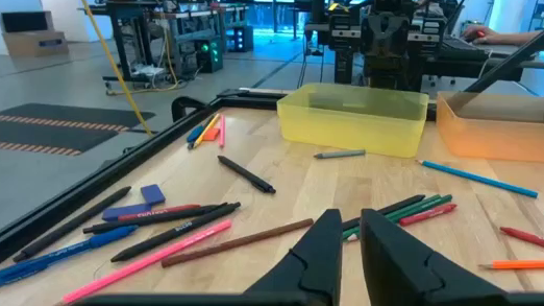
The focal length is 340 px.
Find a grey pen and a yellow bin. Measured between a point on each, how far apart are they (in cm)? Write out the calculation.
Grey pen: pixel (357, 153), depth ≈ 56.0 cm
Yellow bin: pixel (340, 116), depth ≈ 55.8 cm
Gap across the image ≈ 6.7 cm
Depth gap = 56.0 - 55.8 = 0.2 cm
Distance = sqrt(gap across the image^2 + depth gap^2) = sqrt(6.7^2 + 0.2^2) = 6.7 cm
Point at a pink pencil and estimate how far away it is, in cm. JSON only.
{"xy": [133, 267], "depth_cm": 31.4}
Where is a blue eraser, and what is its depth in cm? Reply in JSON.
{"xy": [152, 193], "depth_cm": 42.6}
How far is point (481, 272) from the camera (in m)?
0.324
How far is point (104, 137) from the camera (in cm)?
281.5
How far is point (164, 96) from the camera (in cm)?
393.7
